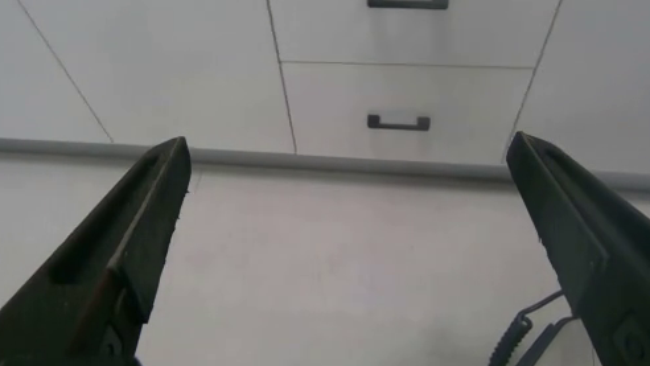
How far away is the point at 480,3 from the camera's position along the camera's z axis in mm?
554

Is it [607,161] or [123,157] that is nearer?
[607,161]

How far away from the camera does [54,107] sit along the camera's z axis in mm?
835

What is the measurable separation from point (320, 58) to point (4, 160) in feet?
2.829

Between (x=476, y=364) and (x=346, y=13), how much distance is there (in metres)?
0.576

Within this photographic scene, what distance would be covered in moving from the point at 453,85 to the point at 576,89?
178mm

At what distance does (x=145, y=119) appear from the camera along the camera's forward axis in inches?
32.41

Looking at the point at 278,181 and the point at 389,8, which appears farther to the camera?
the point at 278,181

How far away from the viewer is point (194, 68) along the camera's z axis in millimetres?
705

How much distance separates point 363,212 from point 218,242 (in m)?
0.295

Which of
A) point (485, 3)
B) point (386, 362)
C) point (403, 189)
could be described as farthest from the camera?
point (403, 189)

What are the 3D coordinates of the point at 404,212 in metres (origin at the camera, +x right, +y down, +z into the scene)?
(0.159, 0.057, 0.879)

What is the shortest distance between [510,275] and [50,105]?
0.923m

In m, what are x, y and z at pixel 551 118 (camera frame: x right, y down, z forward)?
(0.361, -0.104, 0.694)

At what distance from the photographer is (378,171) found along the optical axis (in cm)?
93.2

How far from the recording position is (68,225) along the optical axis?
0.911 m

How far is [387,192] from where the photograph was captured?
0.908 metres

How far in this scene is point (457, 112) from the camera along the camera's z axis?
0.709 m

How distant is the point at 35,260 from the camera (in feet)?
2.831

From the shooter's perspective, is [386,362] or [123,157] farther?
[123,157]

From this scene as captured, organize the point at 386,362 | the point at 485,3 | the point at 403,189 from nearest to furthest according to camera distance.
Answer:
the point at 485,3 → the point at 386,362 → the point at 403,189

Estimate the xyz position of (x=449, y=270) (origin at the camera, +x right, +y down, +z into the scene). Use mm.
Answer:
(226, 158, 801)

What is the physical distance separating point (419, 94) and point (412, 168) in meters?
0.243
